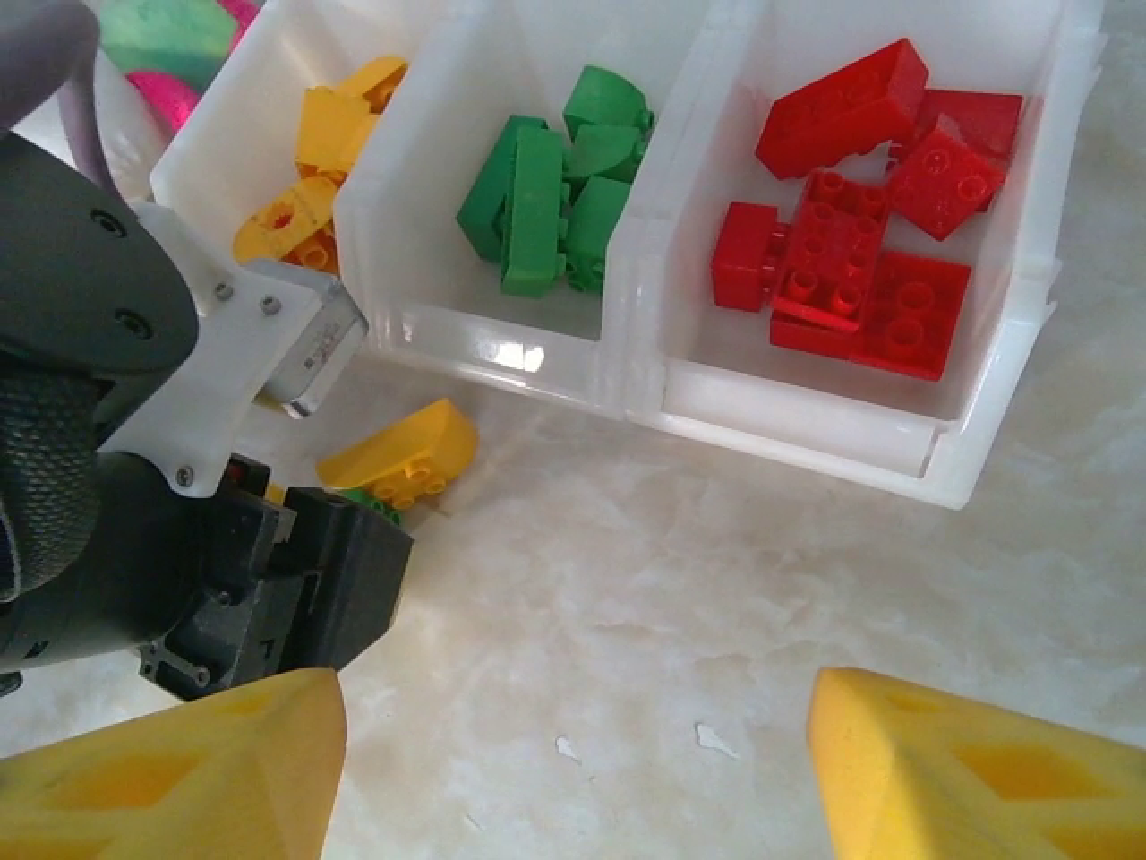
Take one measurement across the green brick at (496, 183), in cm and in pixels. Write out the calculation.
Actual span ~ 6.6 cm
Edge pixels: (474, 247), (520, 117)
Span in pixels = sqrt((520 - 474)**2 + (247 - 117)**2) = 138 px
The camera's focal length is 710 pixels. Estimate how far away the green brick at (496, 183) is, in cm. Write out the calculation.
Distance = focal length * actual span / span in pixels = 710 * 6.6 / 138 = 34.0 cm
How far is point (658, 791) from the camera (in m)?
0.243
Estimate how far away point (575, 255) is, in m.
0.298
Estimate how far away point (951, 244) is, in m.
0.285
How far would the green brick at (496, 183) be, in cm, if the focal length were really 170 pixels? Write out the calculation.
Distance = focal length * actual span / span in pixels = 170 * 6.6 / 138 = 8.1 cm
